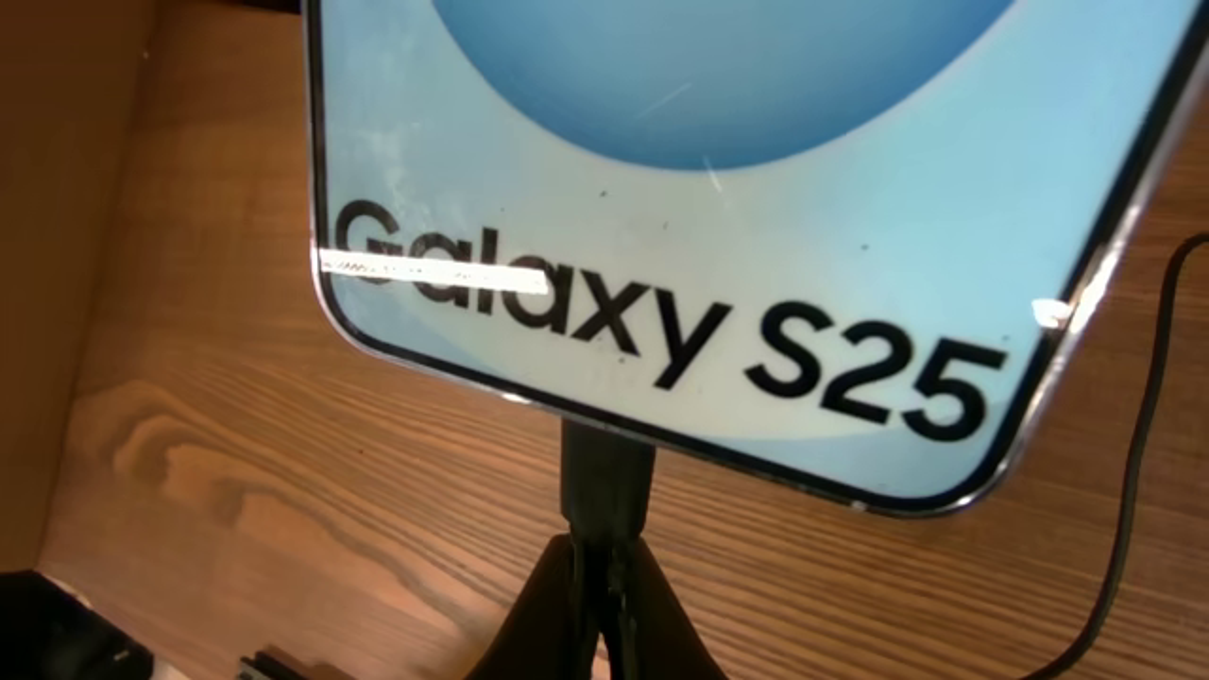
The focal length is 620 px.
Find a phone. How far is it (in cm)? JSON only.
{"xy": [737, 223], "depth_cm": 5.0}
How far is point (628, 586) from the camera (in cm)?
7.4
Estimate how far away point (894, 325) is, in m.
0.048
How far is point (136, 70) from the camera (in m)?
0.702
